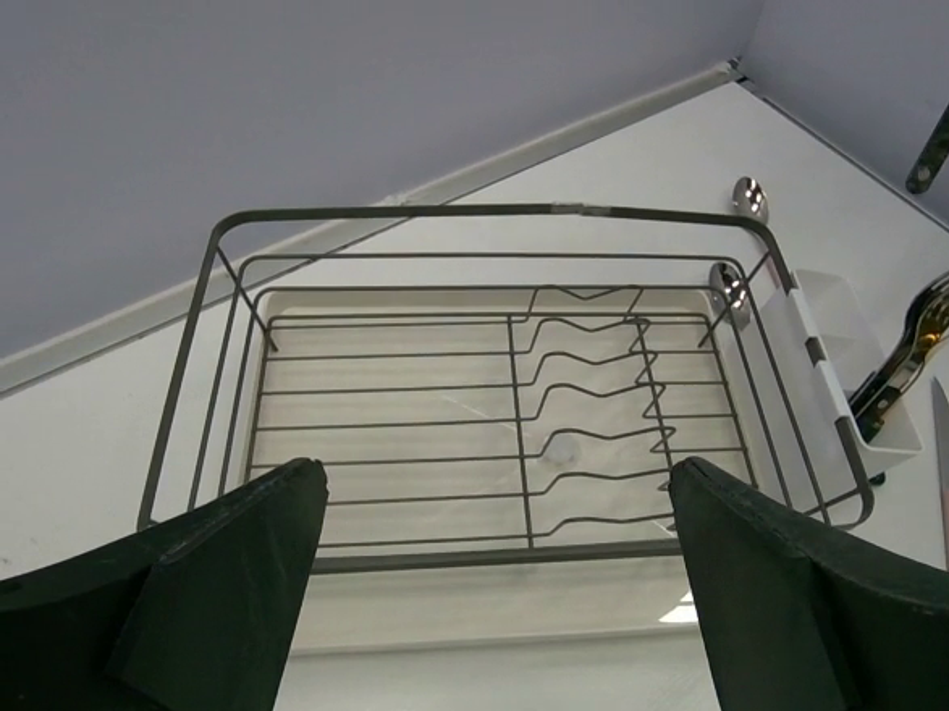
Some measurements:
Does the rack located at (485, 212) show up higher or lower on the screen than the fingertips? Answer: higher
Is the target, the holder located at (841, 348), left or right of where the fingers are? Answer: right
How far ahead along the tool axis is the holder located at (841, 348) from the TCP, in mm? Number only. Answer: 222
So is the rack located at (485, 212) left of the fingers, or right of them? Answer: left
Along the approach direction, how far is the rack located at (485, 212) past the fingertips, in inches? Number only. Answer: 12.2
